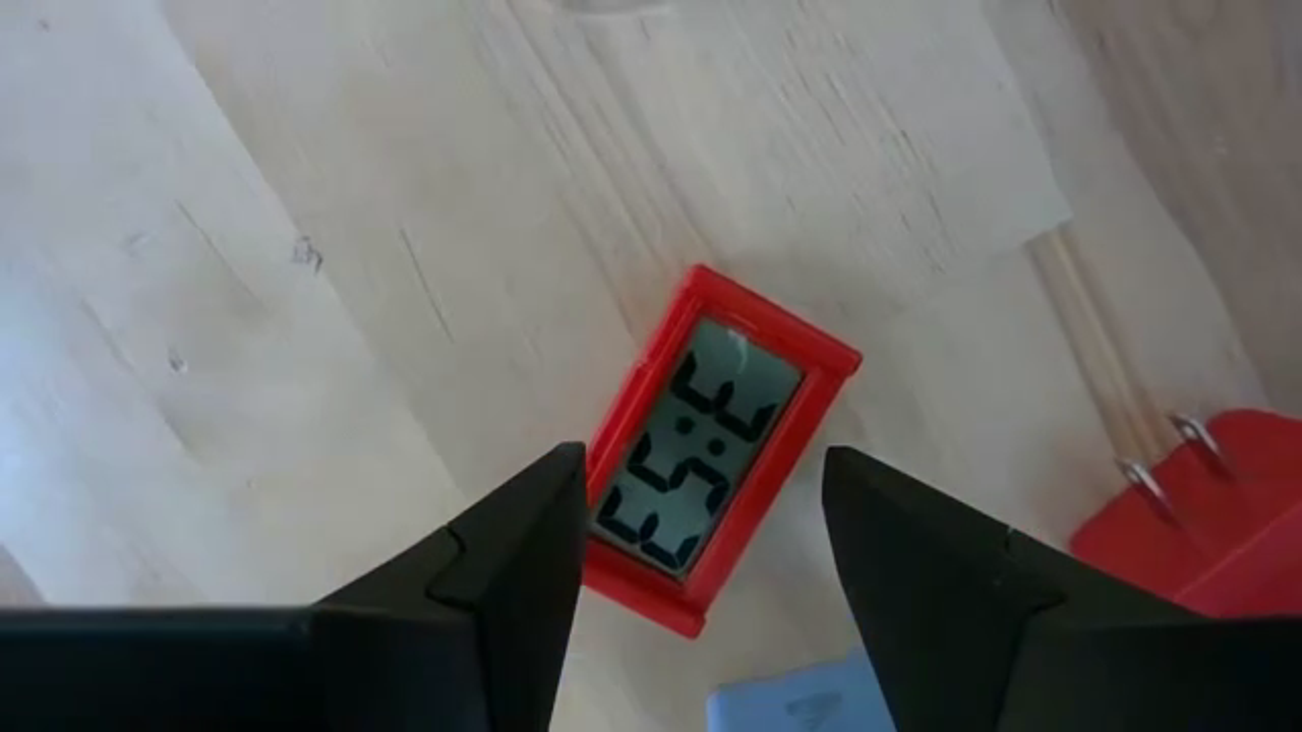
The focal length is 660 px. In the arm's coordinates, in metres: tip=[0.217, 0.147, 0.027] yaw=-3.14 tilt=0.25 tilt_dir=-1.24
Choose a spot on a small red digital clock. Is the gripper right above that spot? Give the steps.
Small red digital clock: at (717, 448)
Where the gripper would land: (715, 456)
Gap right in the image ≈ 0.000 m
Gap up in the image ≈ 0.002 m
Image right, in the arm's axes = (cos(yaw), sin(yaw)) = (cos(-3.14), sin(-3.14)) = (-1.000, -0.002)
Image up, in the arm's axes = (-sin(yaw), cos(yaw)) = (0.002, -1.000)
Move = gap right × image right + gap up × image up = 0.000 × (-1.000, -0.002) + 0.002 × (0.002, -1.000) = (0.000, -0.002) m
Target = tip + move = (0.217, 0.147) + (0.000, -0.002) = (0.217, 0.145) m
Distance to move = √(0.000² + (-0.002)²) = 0.002 m
Lined up (within 0.02 m)? 0.002 < 0.02, so yes
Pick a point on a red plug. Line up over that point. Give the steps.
Red plug: at (1203, 531)
Where the gripper would land: (715, 456)
Gap right in the image ≈ 0.091 m
Gap up in the image ≈ -0.012 m
Image right, in the arm's axes = (cos(yaw), sin(yaw)) = (cos(-3.14), sin(-3.14)) = (-1.000, -0.002)
Image up, in the arm's axes = (-sin(yaw), cos(yaw)) = (0.002, -1.000)
Move = gap right × image right + gap up × image up = 0.091 × (-1.000, -0.002) + (-0.012) × (0.002, -1.000) = (-0.091, 0.012) m
Target = tip + move = (0.217, 0.147) + (-0.091, 0.012) = (0.126, 0.159) m
Distance to move = √((-0.091)² + 0.012²) = 0.092 m
Already lined up (within 0.02 m)? 0.092 ≥ 0.02, so no
